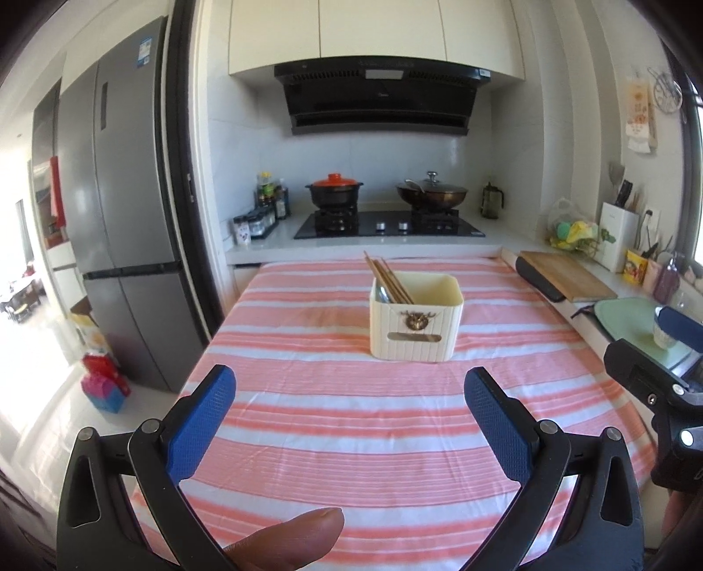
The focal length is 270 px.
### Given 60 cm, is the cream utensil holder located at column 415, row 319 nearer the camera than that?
yes

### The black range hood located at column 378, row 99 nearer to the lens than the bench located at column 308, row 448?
no

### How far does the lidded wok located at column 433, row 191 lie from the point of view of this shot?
97.1 cm

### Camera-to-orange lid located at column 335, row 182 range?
106.4 cm

